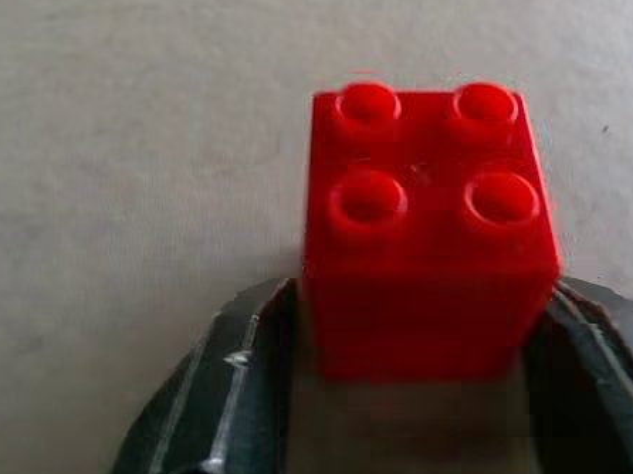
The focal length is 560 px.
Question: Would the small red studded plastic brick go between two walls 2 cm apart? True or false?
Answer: False.

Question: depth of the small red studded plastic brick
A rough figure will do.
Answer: About 7 cm.

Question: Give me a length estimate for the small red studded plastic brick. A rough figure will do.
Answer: About 5 cm.

